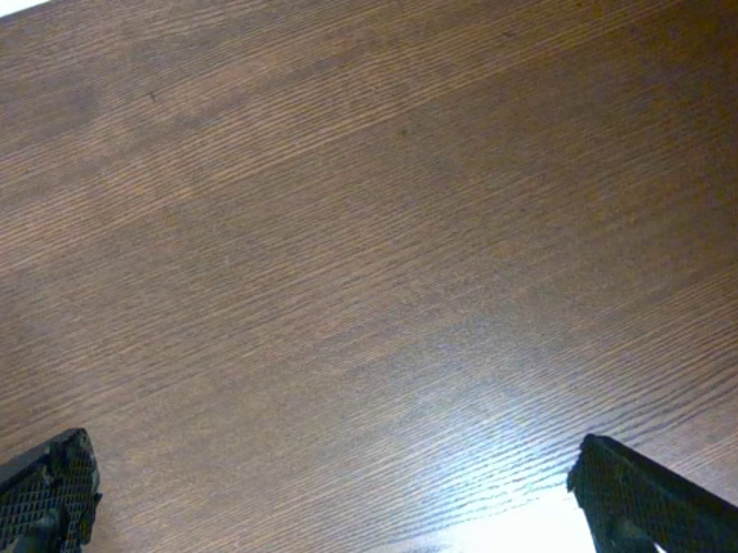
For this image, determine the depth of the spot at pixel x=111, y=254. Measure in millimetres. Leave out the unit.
302
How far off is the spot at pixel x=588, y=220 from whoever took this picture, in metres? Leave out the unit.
0.352
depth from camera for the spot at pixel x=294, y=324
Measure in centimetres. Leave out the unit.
31.8
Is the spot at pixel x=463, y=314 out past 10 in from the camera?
yep
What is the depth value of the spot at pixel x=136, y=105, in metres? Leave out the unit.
0.308
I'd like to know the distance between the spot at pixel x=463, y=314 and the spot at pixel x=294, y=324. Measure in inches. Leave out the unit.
4.4
